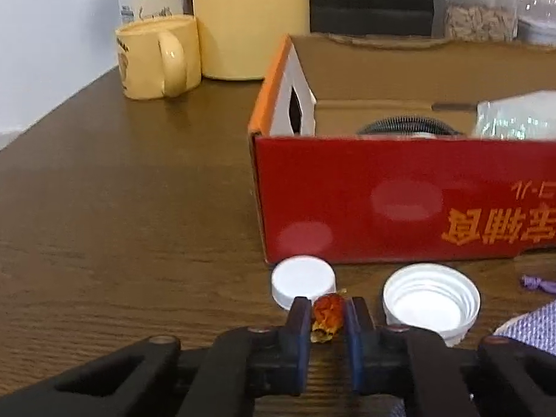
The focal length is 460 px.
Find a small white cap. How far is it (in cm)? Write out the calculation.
Position in the image: (304, 282)
Edges: (270, 289), (332, 269)
Span in the image = √((332 − 270)² + (289 − 269)²) = 65 px
Actual span ≈ 3.1 cm
Distance from the camera = focal length × actual span ÷ span in the image = 460 × 3.1 ÷ 65 = 21.9 cm
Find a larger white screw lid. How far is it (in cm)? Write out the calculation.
Position in the image: (430, 300)
Edges: (384, 284), (477, 316)
Span in the image = √((477 − 384)² + (316 − 284)²) = 98 px
Actual span ≈ 4.2 cm
Distance from the camera = focal length × actual span ÷ span in the image = 460 × 4.2 ÷ 98 = 19.7 cm
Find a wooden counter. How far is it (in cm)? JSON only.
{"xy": [59, 228], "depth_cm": 25.8}
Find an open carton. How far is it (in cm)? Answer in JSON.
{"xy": [485, 210], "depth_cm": 20.7}
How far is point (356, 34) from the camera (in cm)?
61.0
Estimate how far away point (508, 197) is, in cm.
20.4
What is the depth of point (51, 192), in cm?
29.7
